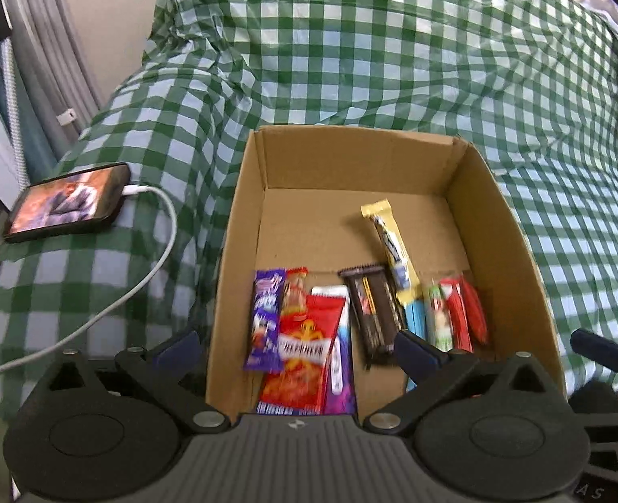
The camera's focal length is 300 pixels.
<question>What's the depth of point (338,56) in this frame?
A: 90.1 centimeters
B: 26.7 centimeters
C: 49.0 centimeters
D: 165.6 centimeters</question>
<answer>C</answer>
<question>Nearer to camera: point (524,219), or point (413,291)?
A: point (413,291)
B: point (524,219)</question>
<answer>A</answer>
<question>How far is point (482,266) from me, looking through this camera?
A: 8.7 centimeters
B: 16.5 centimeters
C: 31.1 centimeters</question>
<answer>C</answer>
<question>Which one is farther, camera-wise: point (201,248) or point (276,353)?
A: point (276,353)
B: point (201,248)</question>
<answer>B</answer>
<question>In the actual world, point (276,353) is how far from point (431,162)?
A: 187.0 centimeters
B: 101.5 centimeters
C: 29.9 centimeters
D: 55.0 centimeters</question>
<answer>C</answer>
